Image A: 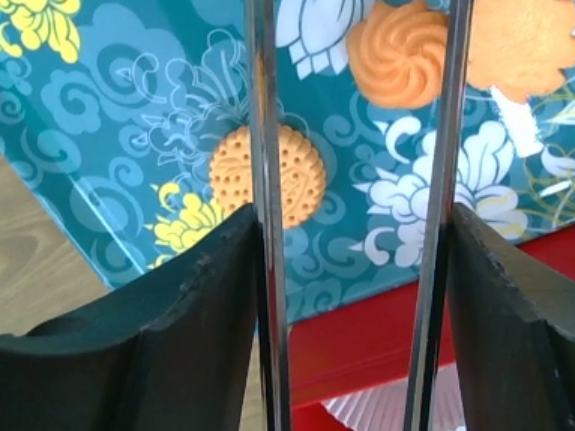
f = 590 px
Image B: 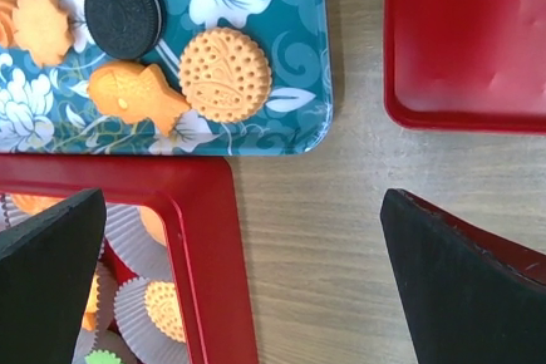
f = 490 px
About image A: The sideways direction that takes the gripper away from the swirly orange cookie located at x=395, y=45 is left.
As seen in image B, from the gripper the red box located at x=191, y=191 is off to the left.
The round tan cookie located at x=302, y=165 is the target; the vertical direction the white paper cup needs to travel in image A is up.
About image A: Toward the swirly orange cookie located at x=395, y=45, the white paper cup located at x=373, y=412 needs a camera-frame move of 1 centimeter right, 16 centimeters up and 6 centimeters back.
